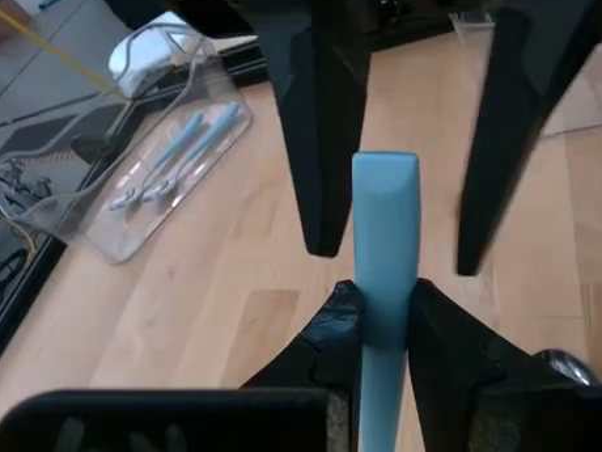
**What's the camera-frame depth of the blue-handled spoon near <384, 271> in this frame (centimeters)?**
~9.6 cm

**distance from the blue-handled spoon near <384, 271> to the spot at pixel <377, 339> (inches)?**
~0.7 in

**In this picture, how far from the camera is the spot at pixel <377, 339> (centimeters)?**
~10.0 cm

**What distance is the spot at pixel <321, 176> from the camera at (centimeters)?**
~10.0 cm

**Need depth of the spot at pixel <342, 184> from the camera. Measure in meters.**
~0.110 m

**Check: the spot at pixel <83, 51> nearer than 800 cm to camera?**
Yes

